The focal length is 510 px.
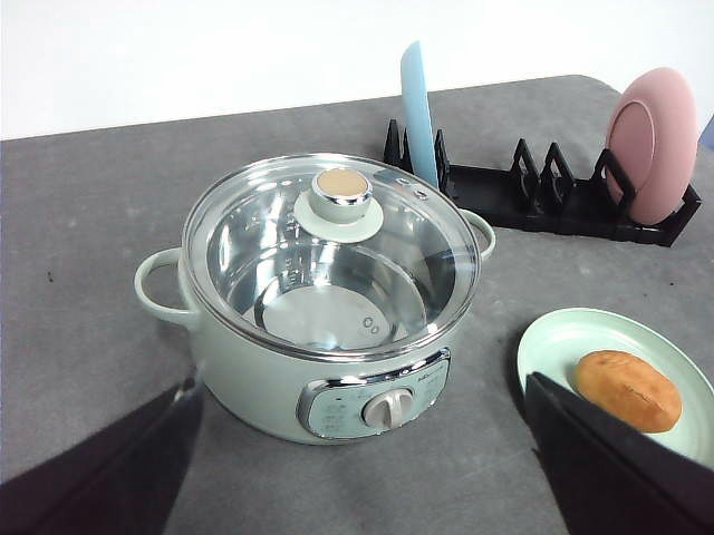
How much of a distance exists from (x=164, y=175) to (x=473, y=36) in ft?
2.06

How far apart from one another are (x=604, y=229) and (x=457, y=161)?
0.799ft

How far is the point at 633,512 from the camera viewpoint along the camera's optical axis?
0.08 m

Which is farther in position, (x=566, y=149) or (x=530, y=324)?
(x=566, y=149)

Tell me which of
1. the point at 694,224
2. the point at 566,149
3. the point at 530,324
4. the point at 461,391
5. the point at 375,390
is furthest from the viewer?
the point at 566,149

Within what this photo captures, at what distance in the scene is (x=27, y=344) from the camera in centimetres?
47.2

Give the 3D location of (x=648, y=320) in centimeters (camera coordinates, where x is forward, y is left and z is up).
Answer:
(60.7, -33.0, -6.4)

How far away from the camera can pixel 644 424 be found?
463mm

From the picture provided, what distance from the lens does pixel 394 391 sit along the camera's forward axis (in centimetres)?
36.2

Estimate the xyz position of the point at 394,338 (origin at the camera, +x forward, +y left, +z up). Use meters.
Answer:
(0.477, -0.022, -0.068)

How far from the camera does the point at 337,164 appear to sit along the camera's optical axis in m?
0.50

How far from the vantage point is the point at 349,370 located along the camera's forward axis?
0.34m

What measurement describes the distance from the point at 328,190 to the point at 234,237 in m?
0.12

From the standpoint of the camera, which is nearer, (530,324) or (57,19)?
(530,324)

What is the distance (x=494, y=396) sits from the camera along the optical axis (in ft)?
1.63

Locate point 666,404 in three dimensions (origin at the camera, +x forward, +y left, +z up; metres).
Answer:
(0.458, -0.265, -0.124)

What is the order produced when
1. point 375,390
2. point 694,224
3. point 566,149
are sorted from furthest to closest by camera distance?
point 566,149, point 694,224, point 375,390

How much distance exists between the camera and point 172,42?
2.337ft

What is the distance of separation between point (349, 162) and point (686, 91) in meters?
0.41

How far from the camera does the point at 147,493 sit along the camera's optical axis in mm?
98

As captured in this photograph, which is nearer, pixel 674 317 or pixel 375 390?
pixel 375 390

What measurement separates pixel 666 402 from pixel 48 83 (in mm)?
810

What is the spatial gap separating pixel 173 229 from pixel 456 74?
0.66m
